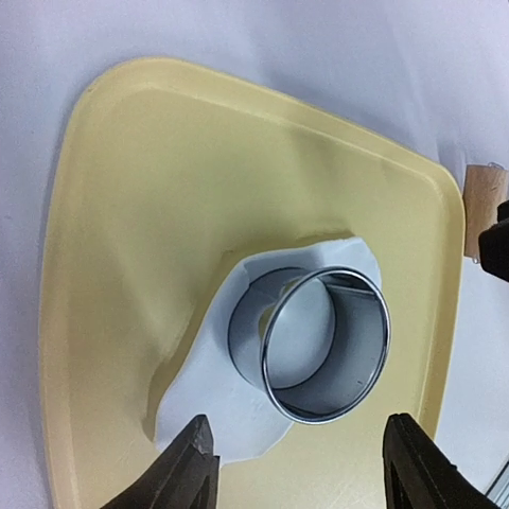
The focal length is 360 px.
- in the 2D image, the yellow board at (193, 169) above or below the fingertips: Above.
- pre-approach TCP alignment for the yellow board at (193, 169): 4.5 cm left, 5.6 cm up.
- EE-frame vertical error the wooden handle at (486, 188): 3.1 cm up.
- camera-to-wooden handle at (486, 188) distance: 21.1 cm.
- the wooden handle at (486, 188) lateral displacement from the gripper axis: 11.5 cm right.
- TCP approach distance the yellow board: 7.5 cm.
